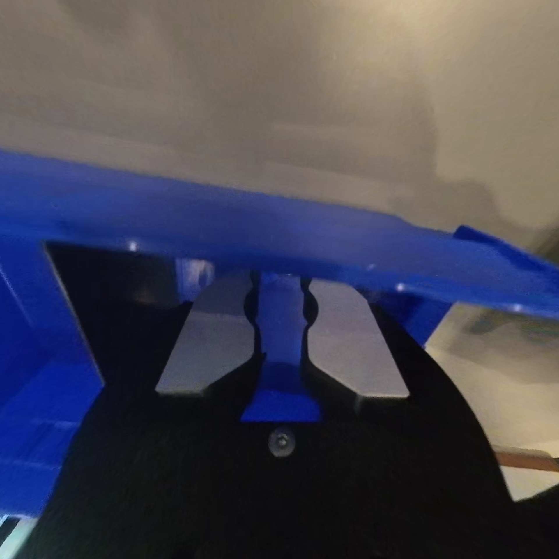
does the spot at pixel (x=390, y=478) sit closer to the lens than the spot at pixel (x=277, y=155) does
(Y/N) Y
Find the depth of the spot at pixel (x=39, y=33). 0.103 m
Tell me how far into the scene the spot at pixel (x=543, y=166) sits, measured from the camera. 0.119 m
